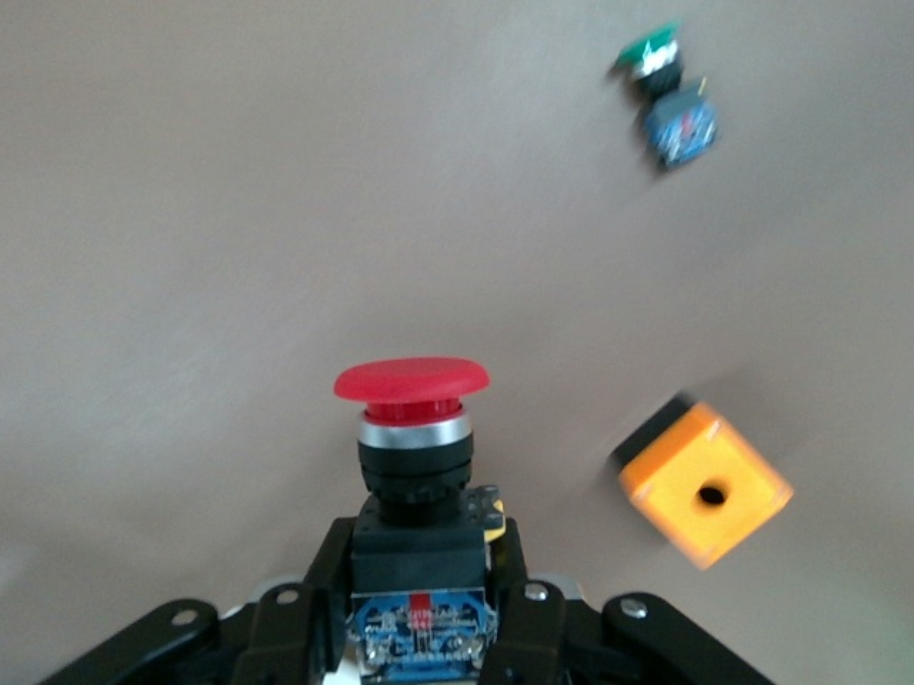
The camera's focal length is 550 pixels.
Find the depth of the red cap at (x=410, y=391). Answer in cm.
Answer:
Estimated at 13.4 centimeters.
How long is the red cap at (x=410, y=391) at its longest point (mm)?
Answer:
around 38 millimeters
